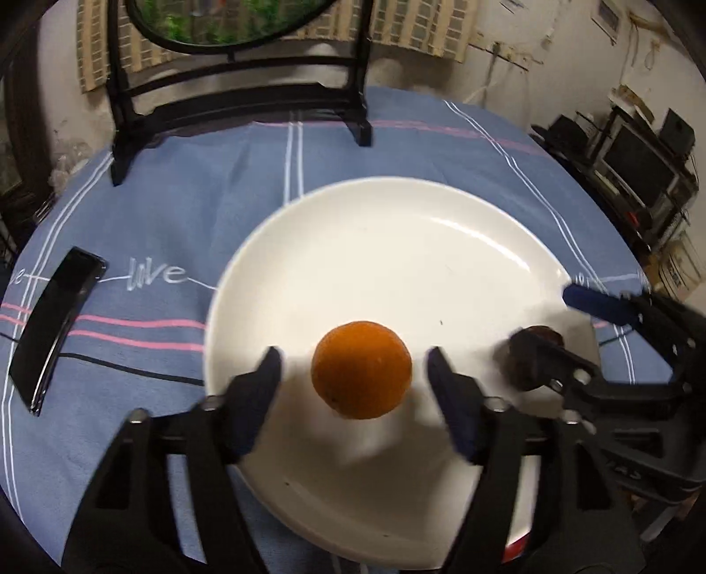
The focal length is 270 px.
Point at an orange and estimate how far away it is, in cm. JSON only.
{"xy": [361, 363], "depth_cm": 10.4}
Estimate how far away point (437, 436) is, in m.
0.125
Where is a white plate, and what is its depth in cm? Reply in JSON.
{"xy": [425, 260], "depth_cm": 19.4}
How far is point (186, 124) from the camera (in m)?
0.276
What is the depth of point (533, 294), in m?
0.183
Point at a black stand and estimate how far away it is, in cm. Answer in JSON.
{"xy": [253, 102], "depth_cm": 28.9}
